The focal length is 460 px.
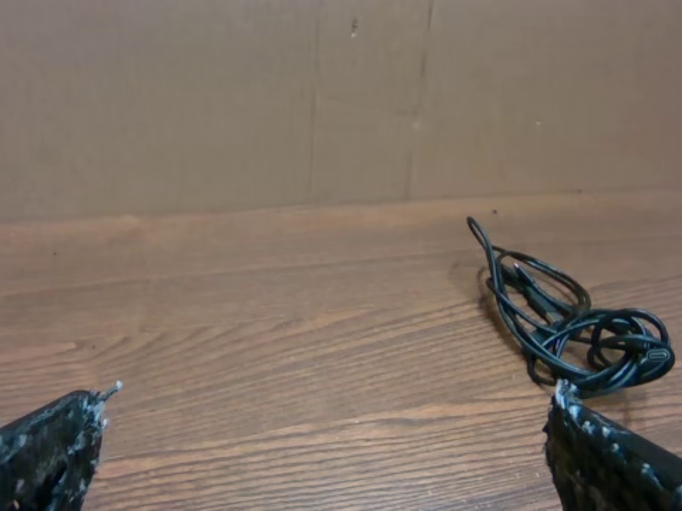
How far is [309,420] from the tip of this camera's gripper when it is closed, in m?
0.231

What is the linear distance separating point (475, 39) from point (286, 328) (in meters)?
0.459

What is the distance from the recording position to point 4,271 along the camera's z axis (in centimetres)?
44.7

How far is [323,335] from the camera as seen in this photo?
393 mm

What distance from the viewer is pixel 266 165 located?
60.4 centimetres

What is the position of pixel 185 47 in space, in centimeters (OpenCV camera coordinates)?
(-17.6, -23.6, 51.7)

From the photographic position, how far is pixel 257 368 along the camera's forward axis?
1.159 ft

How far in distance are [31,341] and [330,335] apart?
242mm

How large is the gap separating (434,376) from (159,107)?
1.414ft

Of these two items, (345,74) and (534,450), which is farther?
(345,74)

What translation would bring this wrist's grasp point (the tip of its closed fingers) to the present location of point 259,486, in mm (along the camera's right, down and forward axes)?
(-45, 101, 172)

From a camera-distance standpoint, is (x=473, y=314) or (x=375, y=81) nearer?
(x=473, y=314)

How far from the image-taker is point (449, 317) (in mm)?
428

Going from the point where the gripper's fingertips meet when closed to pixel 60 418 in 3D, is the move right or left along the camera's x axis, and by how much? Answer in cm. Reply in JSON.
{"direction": "left", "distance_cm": 4.7}

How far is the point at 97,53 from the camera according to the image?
49.5 cm

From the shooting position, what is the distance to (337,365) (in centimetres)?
36.2

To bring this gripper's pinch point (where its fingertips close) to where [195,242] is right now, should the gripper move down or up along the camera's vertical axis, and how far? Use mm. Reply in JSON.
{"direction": "up", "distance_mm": 50}

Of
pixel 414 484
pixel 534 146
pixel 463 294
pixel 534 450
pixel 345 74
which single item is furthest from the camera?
pixel 534 146

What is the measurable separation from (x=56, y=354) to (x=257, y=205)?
32.8 centimetres

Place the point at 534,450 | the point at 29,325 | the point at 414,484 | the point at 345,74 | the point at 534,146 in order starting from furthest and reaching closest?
the point at 534,146 > the point at 345,74 > the point at 29,325 > the point at 534,450 > the point at 414,484

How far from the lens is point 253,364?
14.08 inches

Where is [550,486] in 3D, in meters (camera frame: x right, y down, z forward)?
(0.127, 0.140, 0.280)

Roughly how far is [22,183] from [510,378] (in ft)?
1.863

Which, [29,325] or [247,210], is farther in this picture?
[247,210]

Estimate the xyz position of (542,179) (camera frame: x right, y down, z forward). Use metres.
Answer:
(0.316, -0.120, 0.732)

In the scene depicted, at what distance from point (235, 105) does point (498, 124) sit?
1.216ft

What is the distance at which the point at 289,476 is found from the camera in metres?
0.274
